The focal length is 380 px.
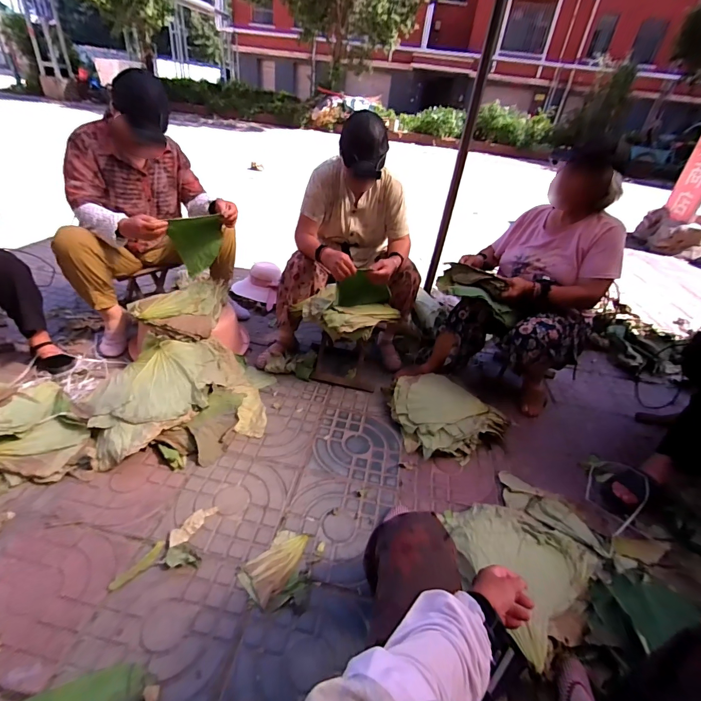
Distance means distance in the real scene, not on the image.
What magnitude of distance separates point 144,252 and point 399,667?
1.66m

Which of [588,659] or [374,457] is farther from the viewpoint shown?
[374,457]

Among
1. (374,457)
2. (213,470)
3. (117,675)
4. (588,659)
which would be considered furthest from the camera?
(374,457)

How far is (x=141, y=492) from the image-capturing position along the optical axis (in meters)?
1.02

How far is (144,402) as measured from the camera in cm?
116.9

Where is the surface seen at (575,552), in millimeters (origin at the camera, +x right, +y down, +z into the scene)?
(584, 525, 984)

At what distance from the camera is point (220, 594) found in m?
0.85

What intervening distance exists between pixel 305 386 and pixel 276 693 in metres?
0.93

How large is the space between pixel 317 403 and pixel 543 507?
2.659 feet

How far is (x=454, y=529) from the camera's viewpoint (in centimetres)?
98.0

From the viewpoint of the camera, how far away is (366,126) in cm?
124.7

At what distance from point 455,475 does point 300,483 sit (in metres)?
0.49

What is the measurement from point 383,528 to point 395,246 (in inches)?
45.71

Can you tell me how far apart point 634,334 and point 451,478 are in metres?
1.48

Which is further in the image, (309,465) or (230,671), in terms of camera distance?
(309,465)

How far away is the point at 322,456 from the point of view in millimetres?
1224

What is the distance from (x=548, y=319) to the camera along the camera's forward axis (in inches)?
50.42

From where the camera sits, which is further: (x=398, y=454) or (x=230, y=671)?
(x=398, y=454)

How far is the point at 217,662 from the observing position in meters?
0.75

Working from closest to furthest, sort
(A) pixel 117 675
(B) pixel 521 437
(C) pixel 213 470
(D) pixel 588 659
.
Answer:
1. (A) pixel 117 675
2. (D) pixel 588 659
3. (C) pixel 213 470
4. (B) pixel 521 437

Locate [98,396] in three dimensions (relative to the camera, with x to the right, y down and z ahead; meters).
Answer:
(-0.834, 0.152, 1.251)

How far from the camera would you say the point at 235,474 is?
1112mm

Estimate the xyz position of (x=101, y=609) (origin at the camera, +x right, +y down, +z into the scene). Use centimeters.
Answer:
(-53.1, 55.0, 80.5)
